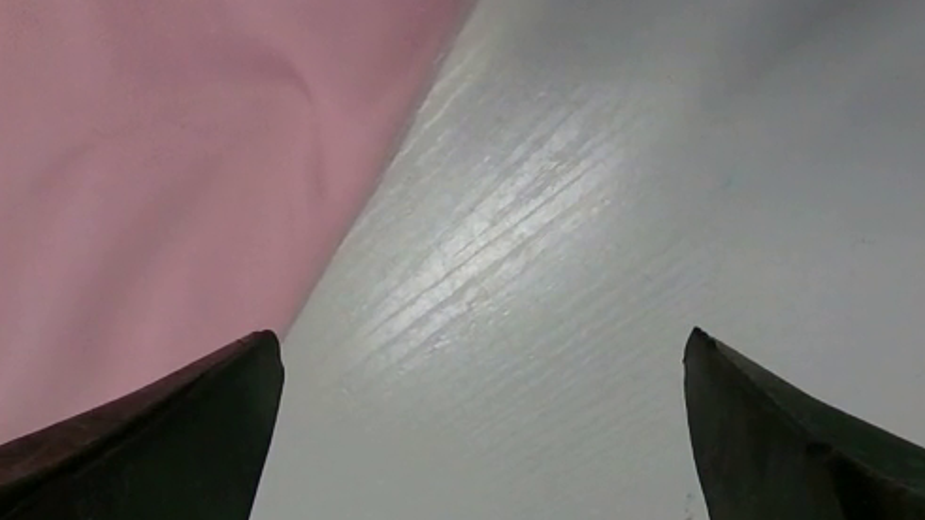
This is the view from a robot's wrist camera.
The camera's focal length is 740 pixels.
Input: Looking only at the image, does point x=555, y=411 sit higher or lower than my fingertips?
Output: lower
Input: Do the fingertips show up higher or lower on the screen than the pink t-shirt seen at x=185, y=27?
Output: lower
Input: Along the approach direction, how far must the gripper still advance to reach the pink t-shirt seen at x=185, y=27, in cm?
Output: ~8.7 centimeters
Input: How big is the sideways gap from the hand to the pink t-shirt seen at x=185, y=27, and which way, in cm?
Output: left: 7.9 centimeters
